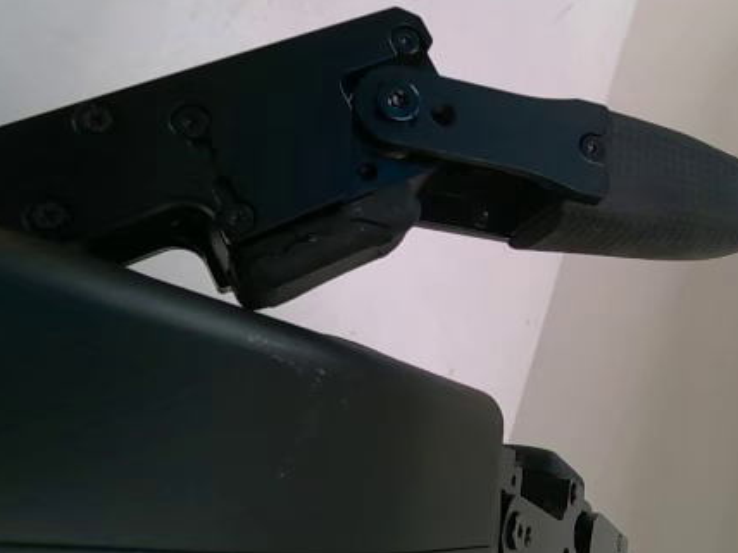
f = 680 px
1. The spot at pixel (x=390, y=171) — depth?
8.8 centimeters.
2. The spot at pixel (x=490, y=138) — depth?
9.0 centimeters.
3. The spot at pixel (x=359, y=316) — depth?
36.3 centimeters.
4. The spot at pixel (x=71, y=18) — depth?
19.7 centimeters.
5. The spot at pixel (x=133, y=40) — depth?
21.5 centimeters.
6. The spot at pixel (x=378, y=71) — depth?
8.8 centimeters.
